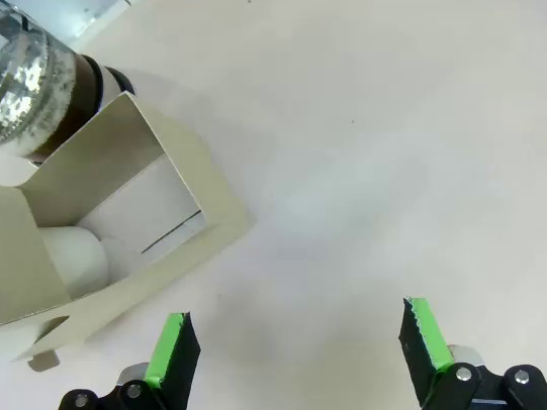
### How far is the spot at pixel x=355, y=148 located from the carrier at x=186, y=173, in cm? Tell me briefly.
11.9 centimeters or so.

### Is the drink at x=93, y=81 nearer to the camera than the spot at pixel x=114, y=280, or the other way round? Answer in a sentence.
The drink at x=93, y=81 is closer.

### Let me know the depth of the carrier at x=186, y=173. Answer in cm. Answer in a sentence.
Its depth is about 17.8 centimeters.

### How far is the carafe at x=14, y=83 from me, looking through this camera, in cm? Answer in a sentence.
I'd say 15.4 centimeters.

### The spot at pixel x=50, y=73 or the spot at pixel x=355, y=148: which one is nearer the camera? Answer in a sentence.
Pretty sure it's the spot at pixel x=50, y=73.

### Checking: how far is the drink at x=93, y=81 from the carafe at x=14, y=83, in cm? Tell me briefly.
approx 6.6 centimeters

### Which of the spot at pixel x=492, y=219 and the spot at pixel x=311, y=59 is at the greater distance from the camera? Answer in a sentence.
The spot at pixel x=311, y=59 is further away.

